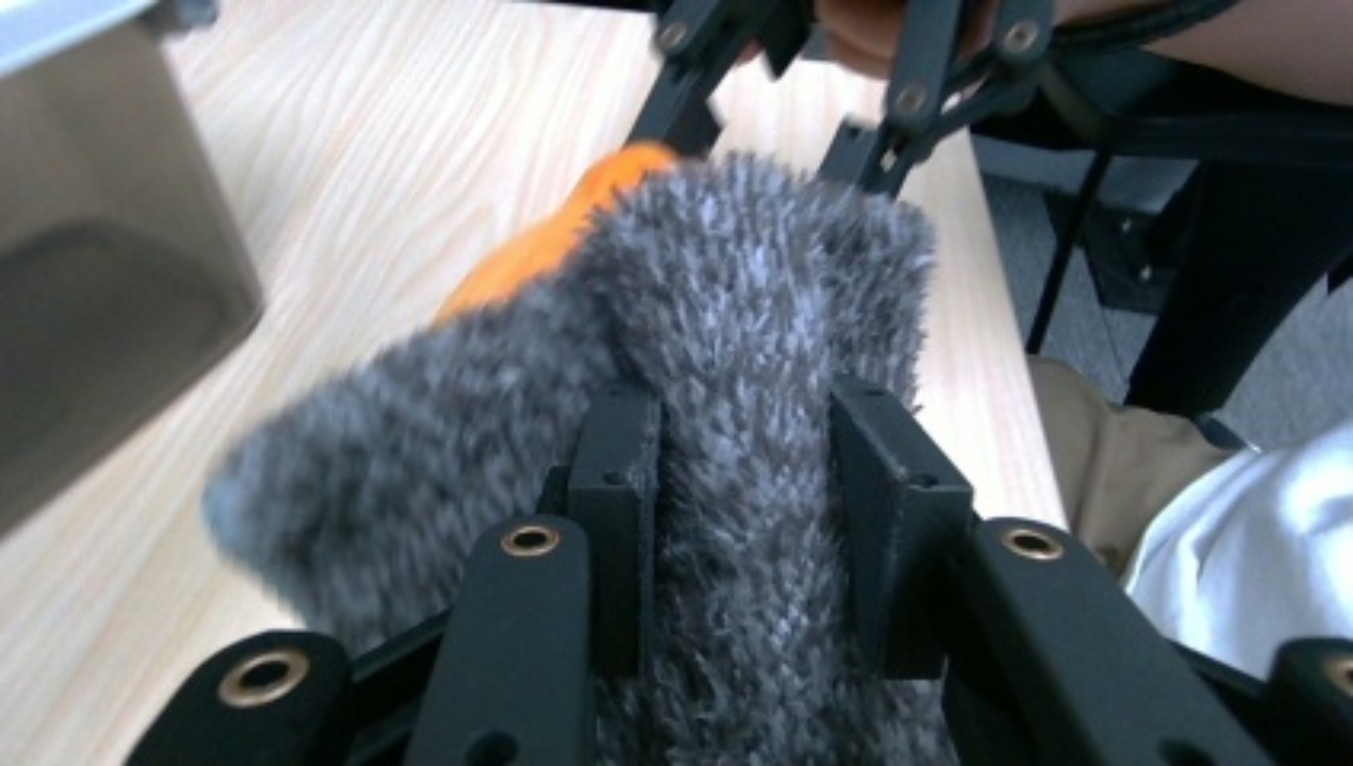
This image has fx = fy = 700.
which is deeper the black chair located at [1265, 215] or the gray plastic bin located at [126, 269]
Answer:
the black chair
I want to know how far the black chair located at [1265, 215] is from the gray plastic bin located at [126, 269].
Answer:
20.3 in
